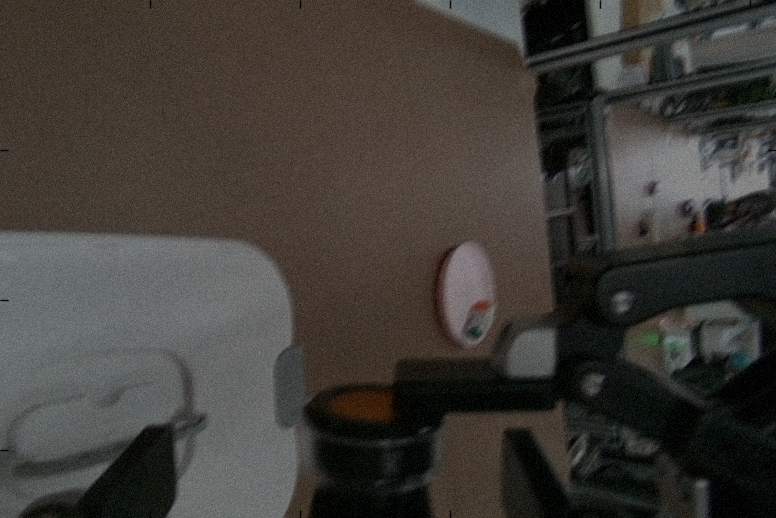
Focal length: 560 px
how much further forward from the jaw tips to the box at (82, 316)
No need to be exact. 160 millimeters.
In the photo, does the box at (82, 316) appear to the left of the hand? Yes.
